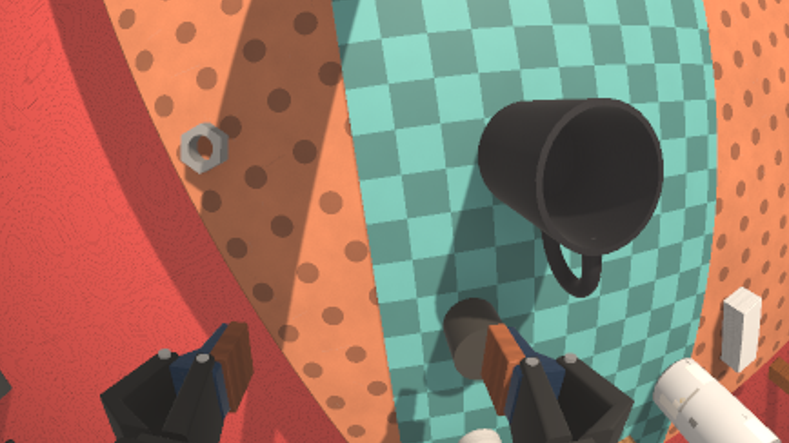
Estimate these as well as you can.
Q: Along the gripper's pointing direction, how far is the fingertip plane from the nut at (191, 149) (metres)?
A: About 0.085 m
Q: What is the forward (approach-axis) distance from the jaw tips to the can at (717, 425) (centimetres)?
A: About 1.4 cm
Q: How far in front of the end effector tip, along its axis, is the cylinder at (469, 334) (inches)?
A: About 2.2 in
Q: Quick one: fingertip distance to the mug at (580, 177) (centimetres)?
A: About 15.9 cm
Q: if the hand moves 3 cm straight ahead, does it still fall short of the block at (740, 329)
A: Yes
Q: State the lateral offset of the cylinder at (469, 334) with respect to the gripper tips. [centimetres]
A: Right: 5.7 cm
